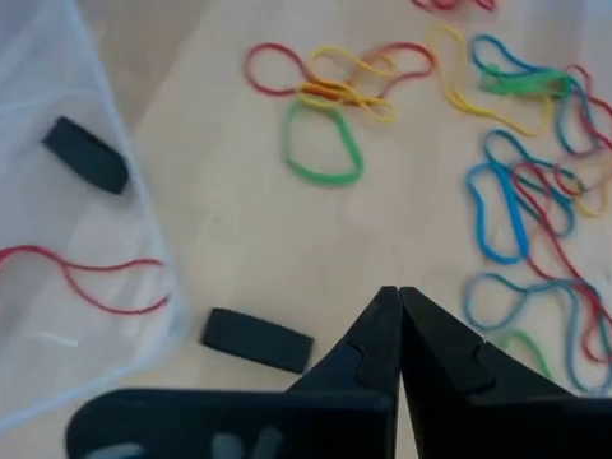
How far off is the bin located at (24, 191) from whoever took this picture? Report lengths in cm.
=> ~24.8 centimeters
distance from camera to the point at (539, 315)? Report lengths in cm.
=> ~24.8 centimeters
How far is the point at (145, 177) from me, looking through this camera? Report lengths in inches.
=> ~10.1 inches
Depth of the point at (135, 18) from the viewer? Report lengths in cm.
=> ~29.3 centimeters
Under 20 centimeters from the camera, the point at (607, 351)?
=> Nope
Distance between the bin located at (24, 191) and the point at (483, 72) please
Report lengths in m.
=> ~0.317 meters
